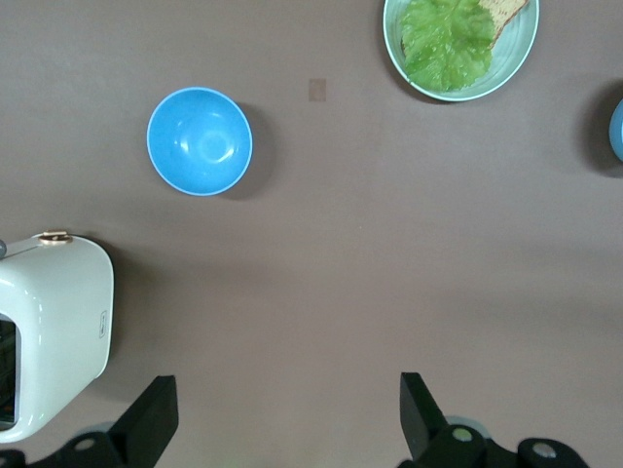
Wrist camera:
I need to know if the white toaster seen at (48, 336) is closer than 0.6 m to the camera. Yes
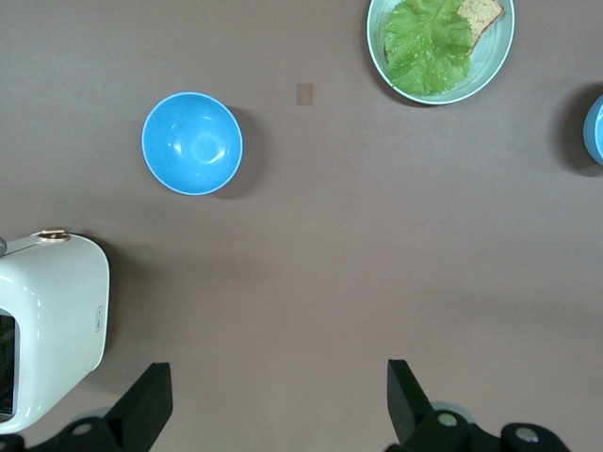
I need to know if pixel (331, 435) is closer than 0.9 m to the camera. Yes
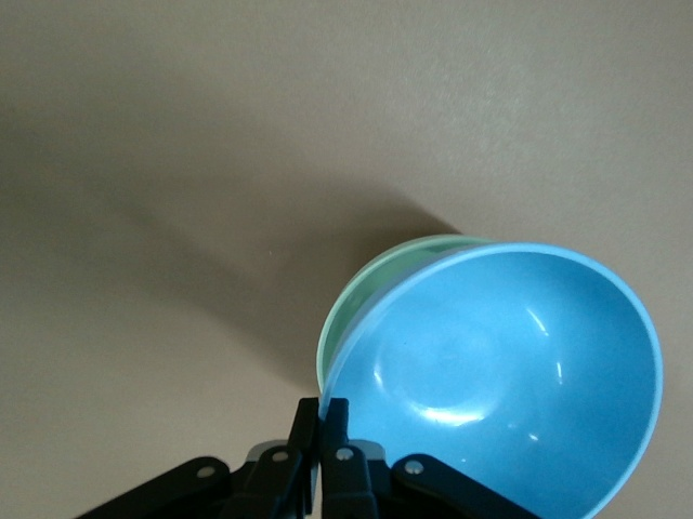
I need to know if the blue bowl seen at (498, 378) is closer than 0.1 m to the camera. No
